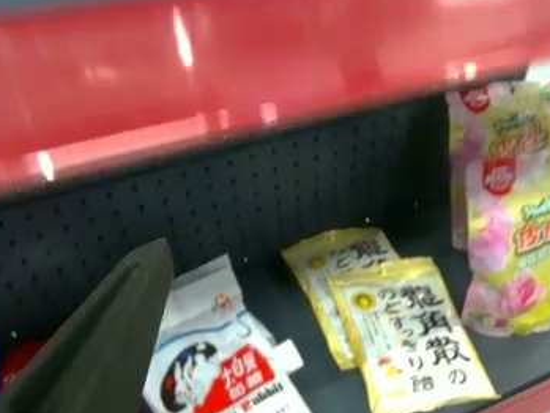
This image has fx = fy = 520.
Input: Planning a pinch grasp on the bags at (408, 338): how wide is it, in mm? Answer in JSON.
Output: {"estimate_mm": 123}
